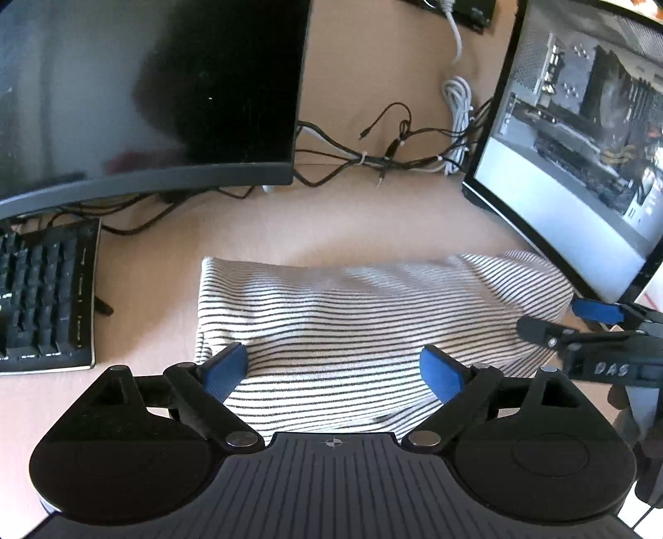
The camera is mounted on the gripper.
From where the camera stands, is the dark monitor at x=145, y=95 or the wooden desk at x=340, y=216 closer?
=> the dark monitor
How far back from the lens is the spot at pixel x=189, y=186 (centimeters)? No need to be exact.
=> Maybe 21 cm.
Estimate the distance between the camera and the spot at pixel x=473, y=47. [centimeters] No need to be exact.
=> It's roughly 39 cm from the lens.
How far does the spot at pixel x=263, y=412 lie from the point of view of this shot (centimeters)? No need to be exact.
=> Roughly 13 cm.
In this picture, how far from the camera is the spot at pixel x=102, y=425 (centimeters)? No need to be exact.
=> 5 cm or so.
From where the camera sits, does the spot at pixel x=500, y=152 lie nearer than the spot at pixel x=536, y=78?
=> no
